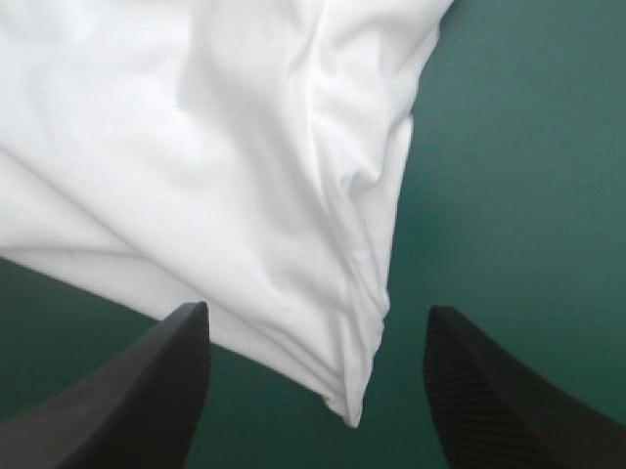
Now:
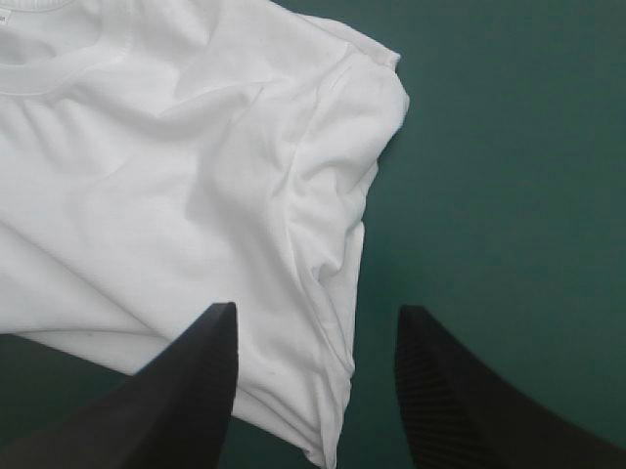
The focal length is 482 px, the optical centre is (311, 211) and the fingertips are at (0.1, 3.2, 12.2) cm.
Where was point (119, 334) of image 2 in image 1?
[105, 256]
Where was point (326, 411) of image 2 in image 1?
[352, 357]
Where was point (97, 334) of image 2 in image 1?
[80, 255]
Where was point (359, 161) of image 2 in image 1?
[414, 21]
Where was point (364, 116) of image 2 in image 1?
out of view
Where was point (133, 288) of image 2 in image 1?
[116, 201]
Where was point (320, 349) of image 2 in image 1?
[347, 284]
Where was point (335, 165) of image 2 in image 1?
[381, 26]
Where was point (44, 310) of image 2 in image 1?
[13, 223]
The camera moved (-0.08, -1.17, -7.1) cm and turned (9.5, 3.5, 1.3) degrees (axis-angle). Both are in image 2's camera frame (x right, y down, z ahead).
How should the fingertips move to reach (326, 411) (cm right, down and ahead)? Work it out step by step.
Same point in image 1: (352, 357)
Lens distortion: small
Corrected for the turn = (352, 357) rotated by (-9.5, -3.5, -1.3) degrees = (329, 448)
Parallax in y = 448 − 411 = 37 px
Pixels from centre = 448 − 211 = 237 px
Depth = (focal length × move down − pixels from centre × move ahead) / parallax = (482 × (-1.17) − 237 × (-7.1)) / 37 = (-563.94 − (-1682.7)) / 37 = 1118.76 / 37 = 30.2 cm
Right of the camera = (x − centre x) × depth / focal length = (326 − 311) × 30.2 / 482 = 0.9 cm
Down from the camera = (y − centre y) × depth / focal length = (411 − 211) × 30.2 / 482 = 12.5 cm
From the fingertips = (right, down, depth) − fingertips = (0.9, 12.5, 30.2) − (0.1, 3.2, 12.2) = (0.8, 9.3, 18.0) cm
Between the fingers? no
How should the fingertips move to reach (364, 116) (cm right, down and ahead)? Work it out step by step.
Same point in image 1: out of view, so can't triangulate
Estimated depth ≈ 30.9 cm
Right of the camera = (x − centre x) × depth / focal length = (364 − 311) × 30.9 / 482 = 3.4 cm
Down from the camera = (y − centre y) × depth / focal length = (116 − 211) × 30.9 / 482 = -6.1 cm
From the fingertips = (right, down, depth) − fingertips = (3.4, -6.1, 30.9) − (0.1, 3.2, 12.2) = (3.3, -9.3, 18.7) cm
Between the fingers? no
